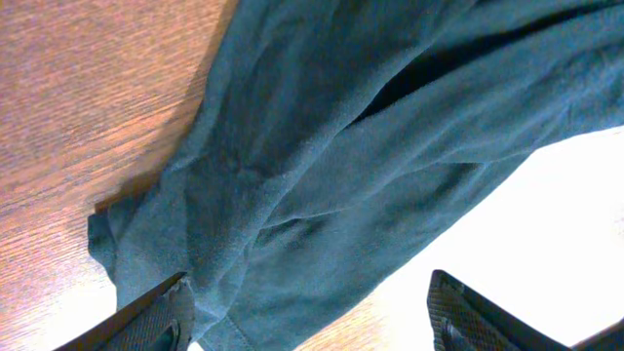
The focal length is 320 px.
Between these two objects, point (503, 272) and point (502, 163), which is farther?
point (503, 272)

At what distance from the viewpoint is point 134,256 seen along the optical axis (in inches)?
6.84

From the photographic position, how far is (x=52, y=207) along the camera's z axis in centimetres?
18.2

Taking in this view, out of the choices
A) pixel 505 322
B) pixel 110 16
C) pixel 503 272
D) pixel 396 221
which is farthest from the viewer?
pixel 503 272

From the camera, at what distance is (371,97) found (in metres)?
0.180

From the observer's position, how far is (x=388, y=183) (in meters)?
0.216

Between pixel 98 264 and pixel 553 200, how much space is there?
348 millimetres

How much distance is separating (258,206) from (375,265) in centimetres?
10.9

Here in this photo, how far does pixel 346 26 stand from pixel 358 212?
0.385 ft

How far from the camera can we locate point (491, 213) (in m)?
0.256

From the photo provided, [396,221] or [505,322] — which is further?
[396,221]

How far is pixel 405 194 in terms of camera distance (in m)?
0.223

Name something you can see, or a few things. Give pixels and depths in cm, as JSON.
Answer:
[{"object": "fabric", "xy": [341, 146], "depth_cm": 19.2}]

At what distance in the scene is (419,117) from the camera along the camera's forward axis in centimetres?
19.7

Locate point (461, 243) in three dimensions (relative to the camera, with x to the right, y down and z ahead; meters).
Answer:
(0.121, 0.054, 0.256)

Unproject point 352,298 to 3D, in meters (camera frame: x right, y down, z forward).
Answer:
(0.030, 0.091, 0.234)

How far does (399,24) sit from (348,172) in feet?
0.300

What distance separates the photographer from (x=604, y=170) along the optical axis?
0.896 ft
